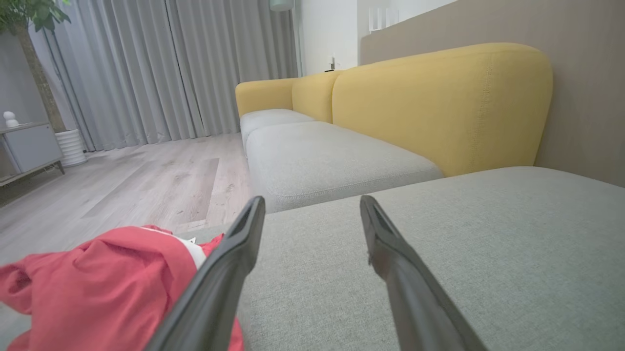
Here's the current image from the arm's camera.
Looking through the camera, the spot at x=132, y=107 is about 3.006 metres away.
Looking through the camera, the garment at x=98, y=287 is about 0.166 metres away.
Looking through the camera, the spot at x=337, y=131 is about 1.187 metres away.
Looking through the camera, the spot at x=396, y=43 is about 1.375 metres away.
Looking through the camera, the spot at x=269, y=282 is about 0.278 metres away.
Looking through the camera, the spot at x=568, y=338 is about 0.196 metres away.
